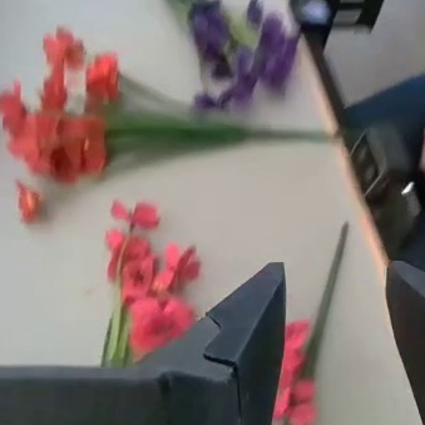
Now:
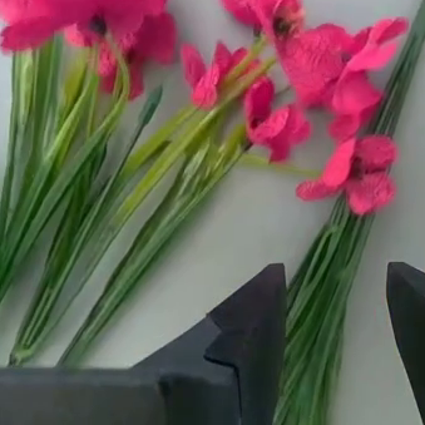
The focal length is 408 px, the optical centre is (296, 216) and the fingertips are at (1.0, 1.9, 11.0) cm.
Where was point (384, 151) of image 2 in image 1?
[307, 391]
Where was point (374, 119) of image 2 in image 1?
[301, 372]
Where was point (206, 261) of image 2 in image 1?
out of view
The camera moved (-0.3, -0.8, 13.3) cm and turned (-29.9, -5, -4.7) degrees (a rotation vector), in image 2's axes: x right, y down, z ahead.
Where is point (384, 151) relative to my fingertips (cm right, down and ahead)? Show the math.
In image 1: (307, 391)
Lens distortion: small
Without the rotation = (307, 391) rotated by (29.9, 5, 4.7) degrees = (336, 170)
Disparity in x = 336 - 384 = -48 px
Pixels from centre = 336 - 296 = 40 px
Depth = (focal length * move right - pixels from centre * move ahead) / disparity = (408 * (-0.3) - 40 * 13.3) / (-48) = (-122.4 - 532) / (-48) = -654.4 / (-48) = 13.6 cm
Right of the camera = (x - centre x) * depth / focal length = (384 - 296) * 13.6 / 408 = 2.9 cm
Down from the camera = (y - centre y) * depth / focal length = (151 - 216) * 13.6 / 408 = -2.2 cm
Offset = (right, down, depth) - fingertips = (2.9, -2.2, 13.6) - (1.0, 1.9, 11.0) = (1.9, -4.1, 2.6) cm
Would the fingertips close on that exact spot? no
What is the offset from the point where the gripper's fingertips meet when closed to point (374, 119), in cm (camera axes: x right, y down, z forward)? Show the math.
In image 1: (301, 372)
Lens distortion: small
Without the rotation = (301, 372) rotated by (29.9, 5, 4.7) degrees = (333, 153)
Disparity in x = 333 - 374 = -41 px
Pixels from centre = 333 - 296 = 37 px
Depth = (focal length * move right - pixels from centre * move ahead) / disparity = (408 * (-0.3) - 37 * 13.3) / (-41) = (-122.4 - 492.1) / (-41) = -614.5 / (-41) = 15.0 cm
Right of the camera = (x - centre x) * depth / focal length = (374 - 296) * 15.0 / 408 = 2.9 cm
Down from the camera = (y - centre y) * depth / focal length = (119 - 216) * 15.0 / 408 = -3.6 cm
Offset = (right, down, depth) - fingertips = (2.9, -3.6, 15.0) - (1.0, 1.9, 11.0) = (1.9, -5.5, 4.0) cm
Would the fingertips close on that exact spot? no
